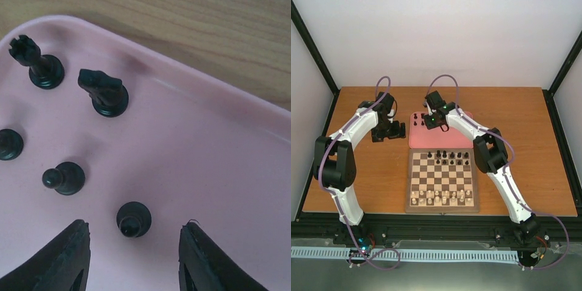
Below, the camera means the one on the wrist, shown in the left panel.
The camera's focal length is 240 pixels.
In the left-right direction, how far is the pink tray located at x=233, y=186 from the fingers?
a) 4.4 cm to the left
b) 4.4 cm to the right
b
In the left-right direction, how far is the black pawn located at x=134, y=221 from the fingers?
0.1 cm to the left
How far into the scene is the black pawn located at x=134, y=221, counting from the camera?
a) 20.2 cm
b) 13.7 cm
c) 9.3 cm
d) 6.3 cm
c
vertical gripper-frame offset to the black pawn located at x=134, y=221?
0.7 cm up
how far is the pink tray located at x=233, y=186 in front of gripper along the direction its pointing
2.2 cm
